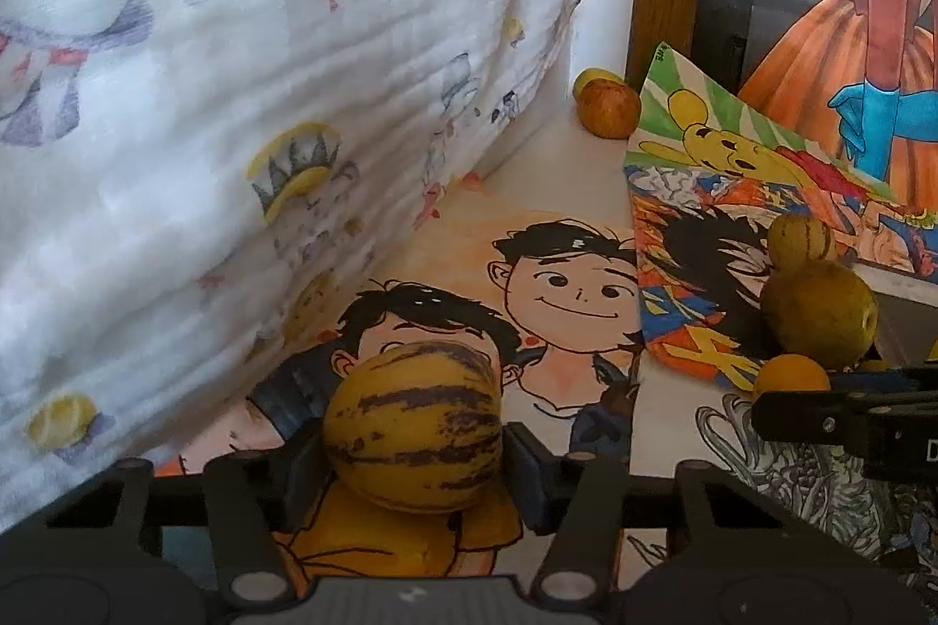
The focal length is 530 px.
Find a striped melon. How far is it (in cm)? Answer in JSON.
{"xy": [411, 426], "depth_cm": 12.4}
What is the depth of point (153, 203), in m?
0.087
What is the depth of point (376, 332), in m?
0.214
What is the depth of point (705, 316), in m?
0.239
